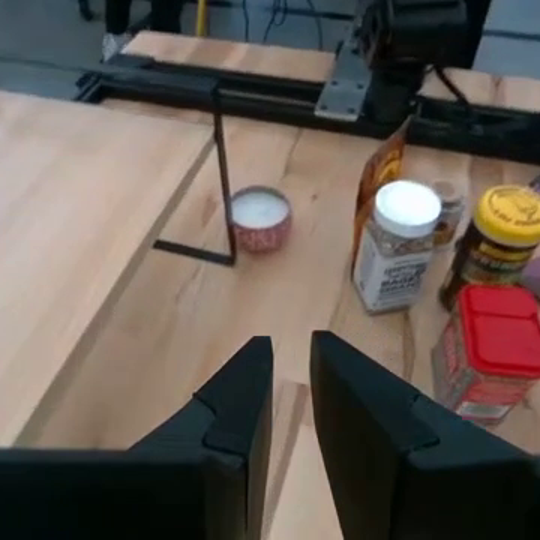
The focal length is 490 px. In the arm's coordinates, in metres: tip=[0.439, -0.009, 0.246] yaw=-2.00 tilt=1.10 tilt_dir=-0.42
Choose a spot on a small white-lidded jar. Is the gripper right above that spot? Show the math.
Small white-lidded jar: pixel (393, 255)
Going straight down, the gripper lands at: (281, 504)
Offset right in the picture ≈ 0.089 m
Offset up in the picture ≈ 0.187 m
Picture right, in the arm's axes = (cos(yaw), sin(yaw)) = (cos(-2.00), sin(-2.00)) = (-0.416, -0.909)
Picture up, in the arm's axes = (-sin(yaw), cos(yaw)) = (0.909, -0.416)
Move = offset right × picture right + offset up × picture up = 0.089 × (-0.416, -0.909) + 0.187 × (0.909, -0.416) = (0.133, -0.159) m
Goal = tip + move = (0.439, -0.009) + (0.133, -0.159) = (0.572, -0.168) m
Length of the move = √(0.133² + (-0.159)²) = 0.207 m
Lined up (within 0.02 m)? 0.207 ≥ 0.02, so no
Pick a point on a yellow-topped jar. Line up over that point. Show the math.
Yellow-topped jar: pixel (510, 222)
Going straight down, the gripper lands at: (281, 504)
Offset right in the picture ≈ 0.158 m
Offset up in the picture ≈ 0.182 m
Picture right, in the arm's axes = (cos(yaw), sin(yaw)) = (cos(-2.00), sin(-2.00)) = (-0.416, -0.909)
Picture up, in the arm's axes = (-sin(yaw), cos(yaw)) = (0.909, -0.416)
Move = offset right × picture right + offset up × picture up = 0.158 × (-0.416, -0.909) + 0.182 × (0.909, -0.416) = (0.100, -0.219) m
Goal = tip + move = (0.439, -0.009) + (0.100, -0.219) = (0.539, -0.228) m
Length of the move = √(0.100² + (-0.219)²) = 0.241 m
Lined up before the move (within 0.02 m)? 0.241 ≥ 0.02, so no
